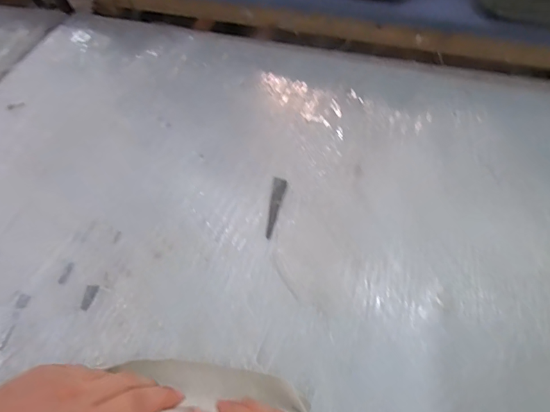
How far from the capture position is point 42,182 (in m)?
0.996

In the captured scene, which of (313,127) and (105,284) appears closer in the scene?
(105,284)

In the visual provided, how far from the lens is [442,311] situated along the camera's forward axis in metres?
0.739

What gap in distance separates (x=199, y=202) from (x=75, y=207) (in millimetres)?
293

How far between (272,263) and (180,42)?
2.589 feet

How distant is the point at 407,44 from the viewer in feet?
3.689

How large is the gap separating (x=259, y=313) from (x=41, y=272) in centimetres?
47.3

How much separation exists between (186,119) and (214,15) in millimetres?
426

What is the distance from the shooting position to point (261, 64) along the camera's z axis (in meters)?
1.182

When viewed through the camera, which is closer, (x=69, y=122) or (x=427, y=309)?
(x=427, y=309)

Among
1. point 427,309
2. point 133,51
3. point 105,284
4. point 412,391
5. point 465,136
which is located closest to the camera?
point 412,391

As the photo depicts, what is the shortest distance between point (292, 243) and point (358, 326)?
212mm

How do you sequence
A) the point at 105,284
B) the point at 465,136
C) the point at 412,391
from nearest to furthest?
1. the point at 412,391
2. the point at 105,284
3. the point at 465,136

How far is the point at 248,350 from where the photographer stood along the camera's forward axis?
73.1cm

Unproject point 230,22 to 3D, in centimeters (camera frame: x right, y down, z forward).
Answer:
(-14.1, -58.0, 128.3)

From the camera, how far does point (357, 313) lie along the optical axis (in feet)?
2.477

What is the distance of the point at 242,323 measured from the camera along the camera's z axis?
0.756 meters

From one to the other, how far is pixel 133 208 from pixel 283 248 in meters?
0.356

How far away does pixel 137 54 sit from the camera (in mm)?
1218

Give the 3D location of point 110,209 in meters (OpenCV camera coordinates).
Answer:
(-0.375, 0.009, 0.924)

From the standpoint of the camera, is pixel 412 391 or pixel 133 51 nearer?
pixel 412 391

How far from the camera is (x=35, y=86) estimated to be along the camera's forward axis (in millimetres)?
1188

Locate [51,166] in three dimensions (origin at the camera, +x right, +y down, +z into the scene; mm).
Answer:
(-563, -99, 1021)
